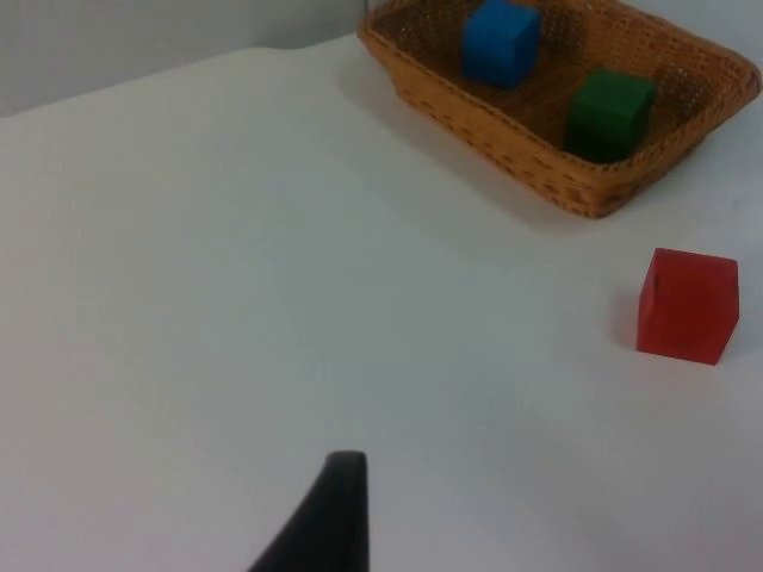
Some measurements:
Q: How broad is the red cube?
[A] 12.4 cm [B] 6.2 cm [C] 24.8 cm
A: [B] 6.2 cm
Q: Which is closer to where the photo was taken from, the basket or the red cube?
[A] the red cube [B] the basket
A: [A] the red cube
